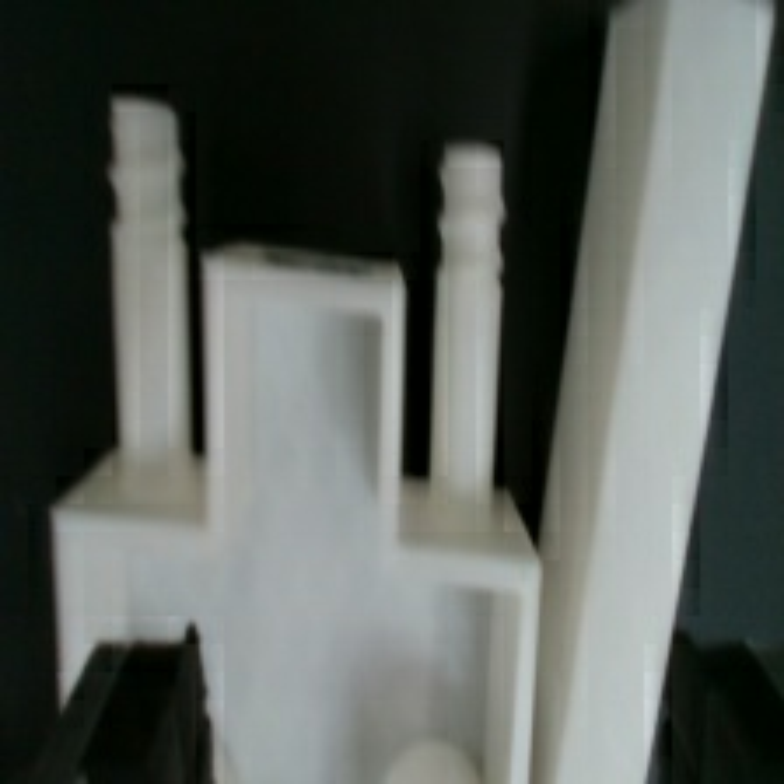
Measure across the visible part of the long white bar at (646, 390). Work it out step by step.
True size ≈ 3.4 cm
Edge pixels: (562, 378), (711, 400)
Apparent size = √((711 - 562)² + (400 - 378)²) = 151 px
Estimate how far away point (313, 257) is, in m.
0.134
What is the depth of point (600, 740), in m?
0.121
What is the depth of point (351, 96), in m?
0.133
